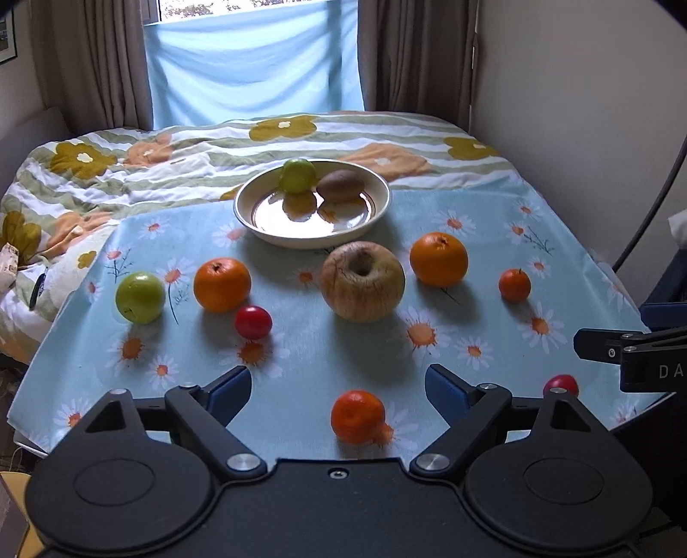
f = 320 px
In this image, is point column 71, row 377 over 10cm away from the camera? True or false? True.
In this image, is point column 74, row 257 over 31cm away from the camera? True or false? True.
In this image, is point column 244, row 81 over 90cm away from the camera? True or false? True.
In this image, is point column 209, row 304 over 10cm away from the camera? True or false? True.
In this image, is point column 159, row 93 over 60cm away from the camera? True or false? True.
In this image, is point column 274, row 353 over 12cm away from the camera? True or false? True.
